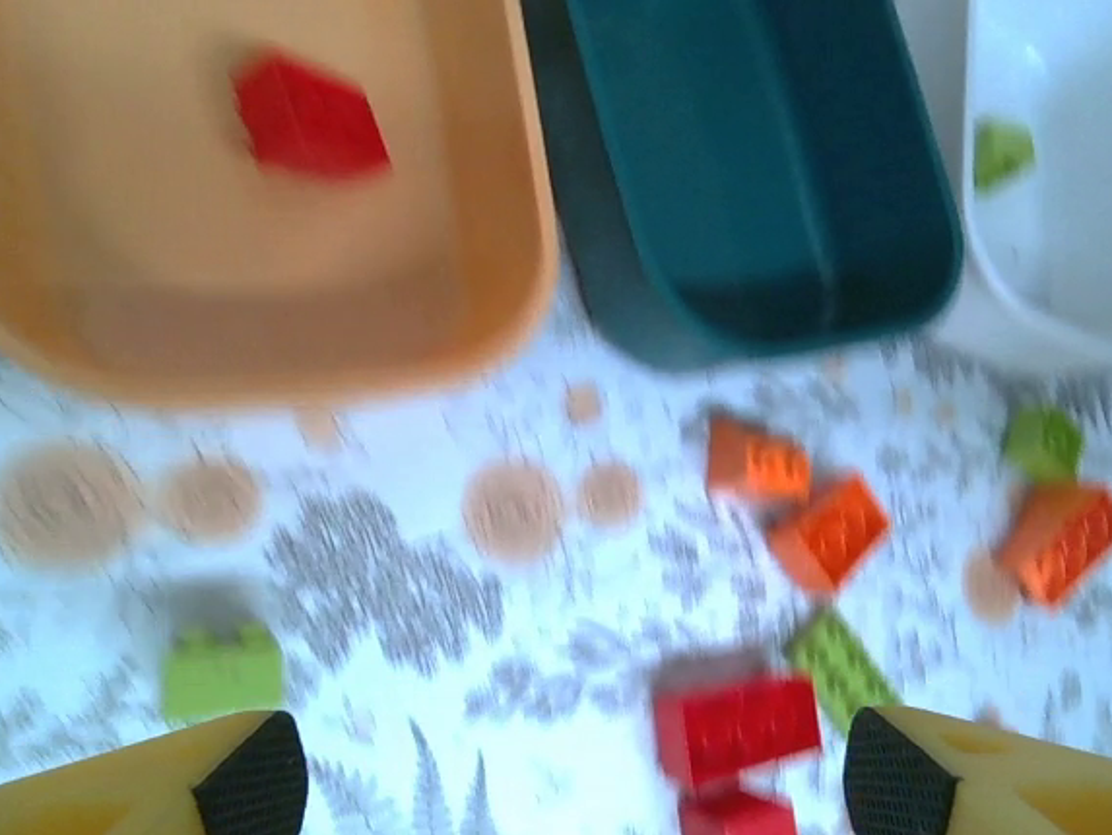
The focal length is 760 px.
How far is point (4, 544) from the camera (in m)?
0.223
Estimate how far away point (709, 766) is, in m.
0.281
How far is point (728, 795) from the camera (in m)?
0.294
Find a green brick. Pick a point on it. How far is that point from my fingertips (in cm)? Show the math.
Where the fingertips would meet: at (574, 744), depth ≈ 9.4 cm
Green brick: at (1002, 150), depth ≈ 40.0 cm
Ahead = object depth - fingertip depth = 40.0 - 9.4 = 30.6 cm
Right of the fingertips ≈ 23.5 cm
Down from the fingertips ≈ -20.3 cm
Distance = √(ahead² + right² + down²) = √(30.6² + 23.5² + (-20.3)²) = 43.6 cm
